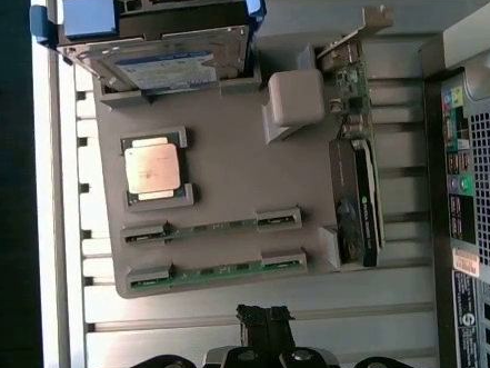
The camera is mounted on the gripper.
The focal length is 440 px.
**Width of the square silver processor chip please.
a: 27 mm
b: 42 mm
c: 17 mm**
b

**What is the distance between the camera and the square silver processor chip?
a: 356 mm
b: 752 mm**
a

